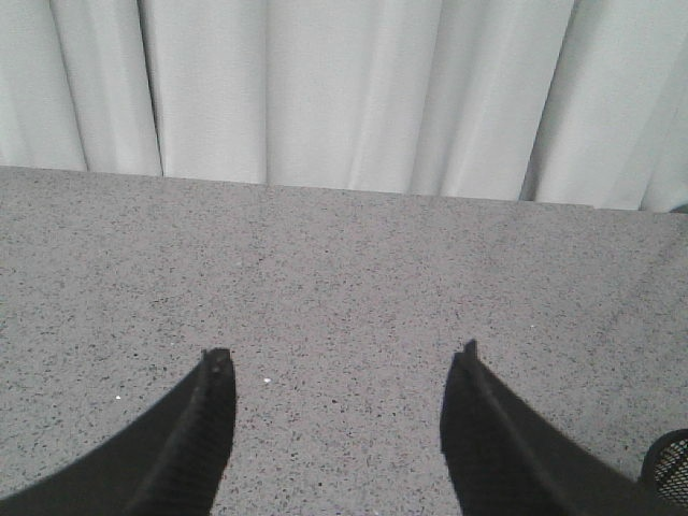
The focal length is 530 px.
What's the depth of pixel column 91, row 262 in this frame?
43.4 centimeters
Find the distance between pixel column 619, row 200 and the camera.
63.0 centimeters
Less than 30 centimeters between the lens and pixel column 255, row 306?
No
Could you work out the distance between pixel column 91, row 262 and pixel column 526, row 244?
40.8 centimeters
